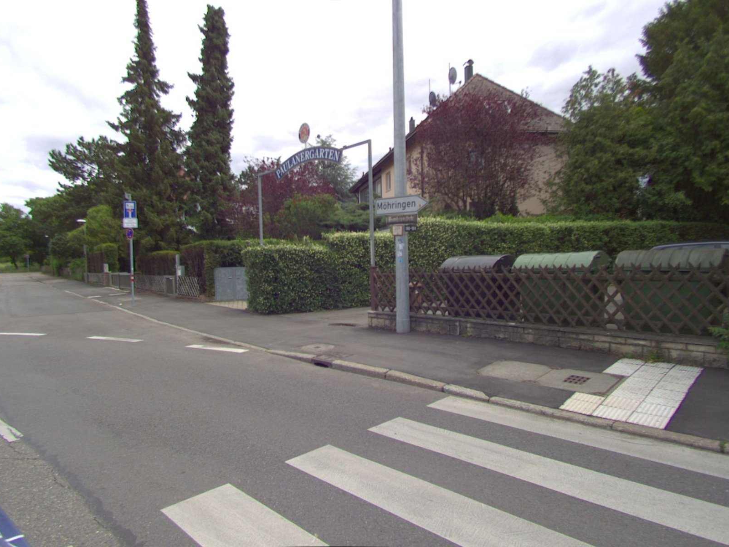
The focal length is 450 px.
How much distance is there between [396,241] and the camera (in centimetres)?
1387

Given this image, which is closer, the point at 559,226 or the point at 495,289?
the point at 495,289

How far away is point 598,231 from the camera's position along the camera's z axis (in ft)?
52.3

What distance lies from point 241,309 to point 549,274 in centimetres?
958

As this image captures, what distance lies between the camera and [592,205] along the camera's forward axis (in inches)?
704

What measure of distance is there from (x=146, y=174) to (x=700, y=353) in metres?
23.9

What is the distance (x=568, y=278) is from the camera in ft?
23.1

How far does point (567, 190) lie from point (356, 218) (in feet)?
31.7

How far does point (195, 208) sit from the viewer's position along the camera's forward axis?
2323 centimetres

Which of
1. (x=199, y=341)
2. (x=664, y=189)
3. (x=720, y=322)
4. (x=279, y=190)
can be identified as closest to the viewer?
(x=720, y=322)

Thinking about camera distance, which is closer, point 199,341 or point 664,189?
point 199,341

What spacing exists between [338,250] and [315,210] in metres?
4.66

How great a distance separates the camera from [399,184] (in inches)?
1082

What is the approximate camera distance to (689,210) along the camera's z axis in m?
17.7

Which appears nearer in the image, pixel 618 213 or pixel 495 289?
pixel 495 289

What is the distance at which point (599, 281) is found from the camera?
723cm

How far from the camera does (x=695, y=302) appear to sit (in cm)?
602

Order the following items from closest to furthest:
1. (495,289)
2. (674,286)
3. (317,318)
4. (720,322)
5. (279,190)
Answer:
1. (720,322)
2. (674,286)
3. (495,289)
4. (317,318)
5. (279,190)

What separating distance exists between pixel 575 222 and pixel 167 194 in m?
18.4

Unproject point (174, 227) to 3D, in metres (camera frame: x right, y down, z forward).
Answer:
(-9.83, -2.33, 22.96)

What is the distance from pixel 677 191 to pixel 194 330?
55.7 feet

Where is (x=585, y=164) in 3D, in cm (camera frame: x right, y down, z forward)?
(883, -426, 1874)

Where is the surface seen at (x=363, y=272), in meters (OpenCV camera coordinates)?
(-0.04, -0.03, 13.76)
